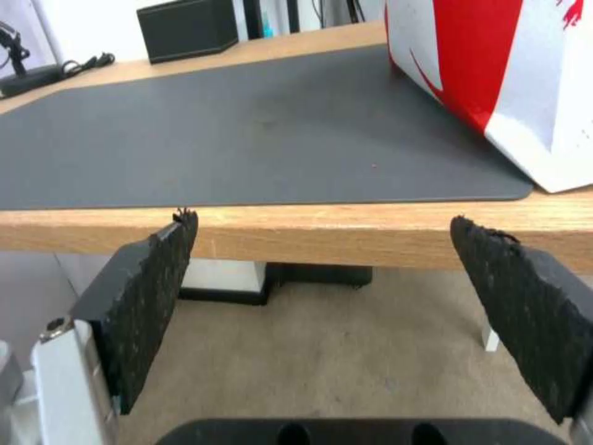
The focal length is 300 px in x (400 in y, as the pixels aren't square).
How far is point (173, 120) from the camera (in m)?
0.405
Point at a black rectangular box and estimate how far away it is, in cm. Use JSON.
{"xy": [184, 28], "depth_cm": 71.6}
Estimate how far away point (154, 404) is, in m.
1.035
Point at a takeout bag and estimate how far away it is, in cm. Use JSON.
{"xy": [507, 63], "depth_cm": 20.3}
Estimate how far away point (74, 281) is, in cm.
119.7
